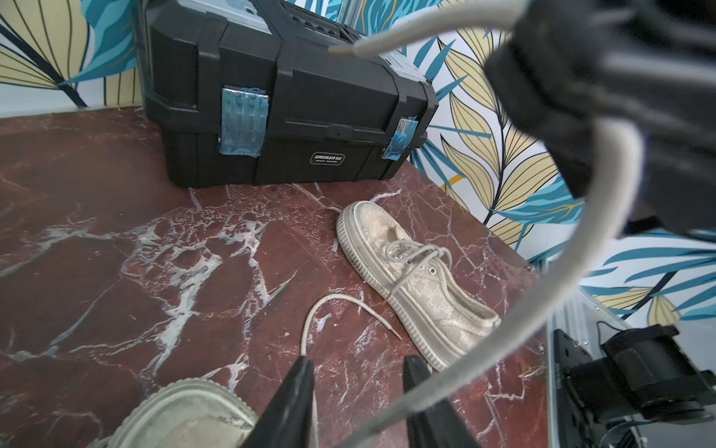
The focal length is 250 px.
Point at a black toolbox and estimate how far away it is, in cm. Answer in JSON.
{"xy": [214, 49], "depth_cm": 22.4}
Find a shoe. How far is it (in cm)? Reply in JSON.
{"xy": [446, 321], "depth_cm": 29.3}
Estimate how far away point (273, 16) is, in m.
0.298
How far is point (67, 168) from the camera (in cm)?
27.3
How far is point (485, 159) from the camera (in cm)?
60.7
